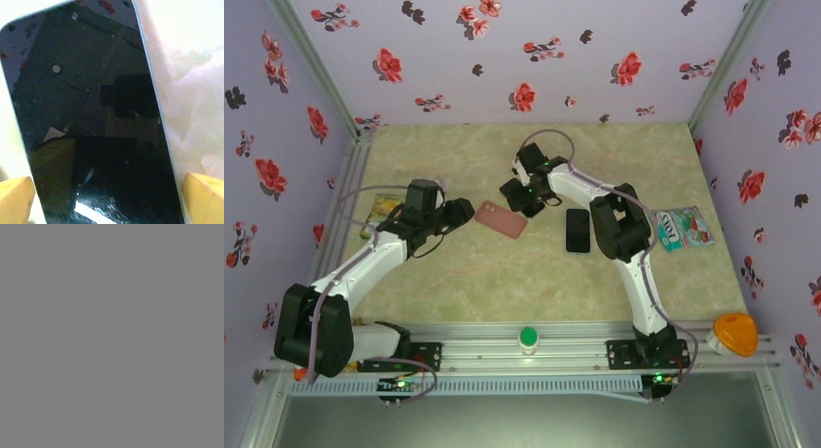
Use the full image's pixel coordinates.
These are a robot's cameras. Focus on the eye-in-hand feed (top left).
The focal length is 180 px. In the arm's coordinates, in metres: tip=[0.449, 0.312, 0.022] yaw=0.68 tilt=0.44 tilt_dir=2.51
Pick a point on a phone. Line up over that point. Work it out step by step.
Phone: pixel (90, 121)
Going straight down, the gripper lands at: (108, 183)
Offset right in the picture ≈ -0.008 m
Offset up in the picture ≈ 0.032 m
Picture right, in the arm's axes = (cos(yaw), sin(yaw)) = (cos(0.68), sin(0.68)) = (0.778, 0.629)
Picture up, in the arm's axes = (-sin(yaw), cos(yaw)) = (-0.629, 0.778)
Move = offset right · picture right + offset up · picture up = -0.008 · (0.778, 0.629) + 0.032 · (-0.629, 0.778) = (-0.026, 0.020) m
Goal = tip + move = (0.449, 0.312) + (-0.026, 0.020) = (0.423, 0.332) m
Distance to move = √((-0.026)² + 0.020²) = 0.033 m
Lined up before moving (within 0.02 m)? 0.033 ≥ 0.02, so no
